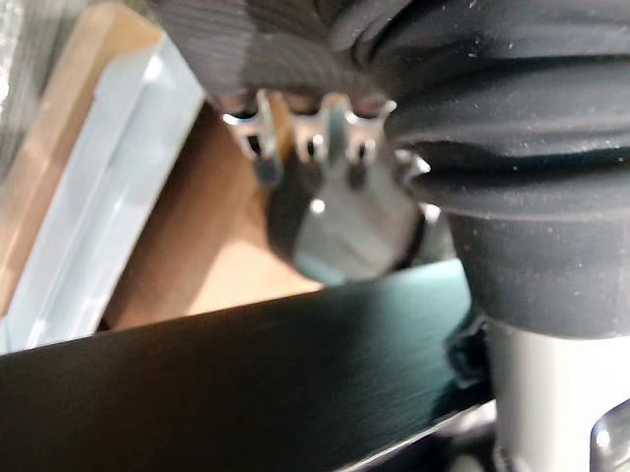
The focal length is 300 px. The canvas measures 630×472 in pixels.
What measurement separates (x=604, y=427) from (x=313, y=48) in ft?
0.394

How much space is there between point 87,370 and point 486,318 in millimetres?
121

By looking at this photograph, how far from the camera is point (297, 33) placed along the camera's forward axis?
0.069 meters

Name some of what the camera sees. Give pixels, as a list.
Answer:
- dark shell [226, 394]

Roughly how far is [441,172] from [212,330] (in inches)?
3.89

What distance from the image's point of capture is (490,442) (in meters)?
0.121

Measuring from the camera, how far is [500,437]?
91 mm

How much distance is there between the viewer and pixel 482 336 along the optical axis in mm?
104

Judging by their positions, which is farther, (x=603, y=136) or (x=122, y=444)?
(x=122, y=444)

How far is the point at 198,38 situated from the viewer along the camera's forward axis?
0.072m

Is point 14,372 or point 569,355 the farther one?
point 14,372

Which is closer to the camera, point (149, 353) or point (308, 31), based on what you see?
point (308, 31)

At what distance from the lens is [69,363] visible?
0.328ft

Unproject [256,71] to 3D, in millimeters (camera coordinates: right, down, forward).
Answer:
(-18, -47, 82)

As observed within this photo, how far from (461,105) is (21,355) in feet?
0.492

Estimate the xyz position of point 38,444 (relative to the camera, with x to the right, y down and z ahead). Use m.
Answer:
(-0.077, 0.054, 0.079)

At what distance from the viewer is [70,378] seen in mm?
95

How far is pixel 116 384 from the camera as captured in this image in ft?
0.306
